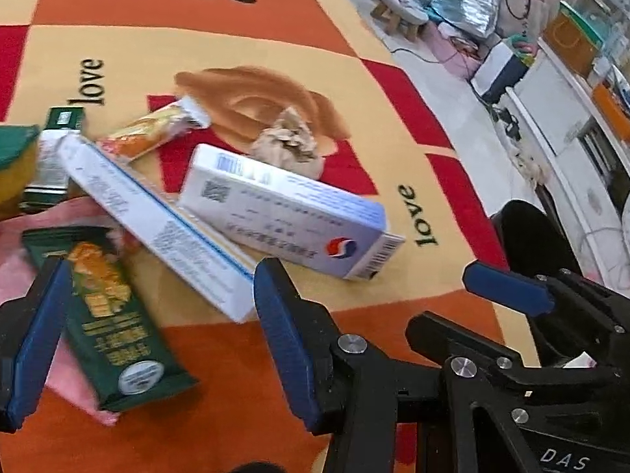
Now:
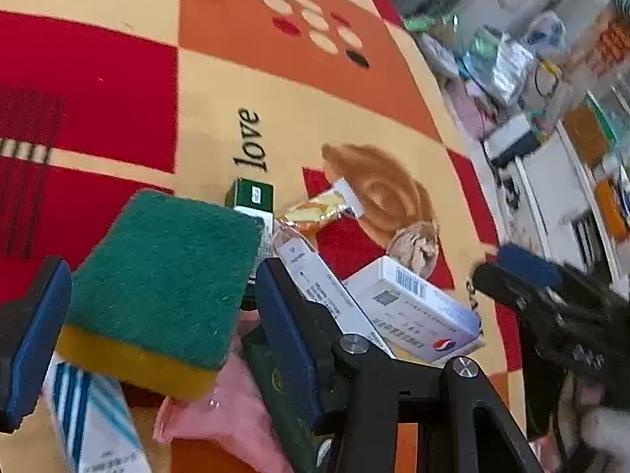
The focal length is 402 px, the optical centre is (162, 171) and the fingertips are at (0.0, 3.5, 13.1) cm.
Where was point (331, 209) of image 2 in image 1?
[161, 121]
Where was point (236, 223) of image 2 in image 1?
[6, 133]
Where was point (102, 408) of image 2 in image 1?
out of view
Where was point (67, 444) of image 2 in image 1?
out of view
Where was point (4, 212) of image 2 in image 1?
out of view
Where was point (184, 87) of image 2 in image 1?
[28, 54]
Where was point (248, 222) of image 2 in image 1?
[18, 130]
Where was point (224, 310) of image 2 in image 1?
out of view
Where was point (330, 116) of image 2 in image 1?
[193, 48]
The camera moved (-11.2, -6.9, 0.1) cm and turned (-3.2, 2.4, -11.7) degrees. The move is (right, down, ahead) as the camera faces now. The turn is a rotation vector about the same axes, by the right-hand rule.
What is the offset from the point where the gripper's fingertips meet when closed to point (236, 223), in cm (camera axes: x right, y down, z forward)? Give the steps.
Match in image 1: (6, 133)
Lens distortion: small
Corrected for the turn = (6, 133) rotated by (3.2, -2.4, 11.7) degrees = (-1, 76)
Disparity in x = -1 - 236 = -237 px
Pixels from centre = -1 - 162 = -163 px
Depth = (focal length * move right - pixels from centre * move ahead) / disparity = (402 * (-11.2) - (-163) * 0.1) / (-237) = (-4502.4 - (-16.3)) / (-237) = -4486.1 / (-237) = 18.9 cm
Right of the camera = (x - centre x) * depth / focal length = (236 - 162) * 18.9 / 402 = 3.5 cm
Down from the camera = (y - centre y) * depth / focal length = (223 - 171) * 18.9 / 402 = 2.4 cm
From the fingertips = (right, down, depth) - fingertips = (3.5, 2.4, 18.9) - (0.0, 3.5, 13.1) = (3.5, -1.1, 5.8) cm
Between the fingers? no
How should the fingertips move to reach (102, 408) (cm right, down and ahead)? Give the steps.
Match in image 1: out of view, so can't triangulate
Depth ≈ 13.3 cm
Right of the camera ≈ -2.3 cm
Down from the camera ≈ 9.1 cm
From the fingertips = (right, down, depth) - fingertips = (-2.3, 9.1, 13.3) - (0.0, 3.5, 13.1) = (-2.3, 5.6, 0.2) cm
Between the fingers? no
